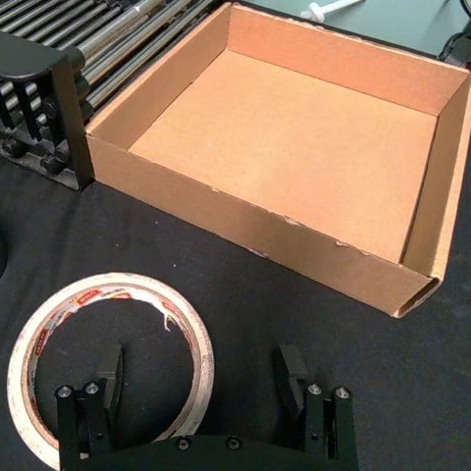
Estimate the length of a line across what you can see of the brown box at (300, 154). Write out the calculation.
Actual size ≈ 20.2 cm
Opposite edges: (115, 100), (458, 201)
Apparent size = sqrt((458 - 115)^2 + (201 - 100)^2) = 358 px
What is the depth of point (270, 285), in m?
0.210
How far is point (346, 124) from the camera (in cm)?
29.7
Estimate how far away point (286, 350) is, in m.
0.176
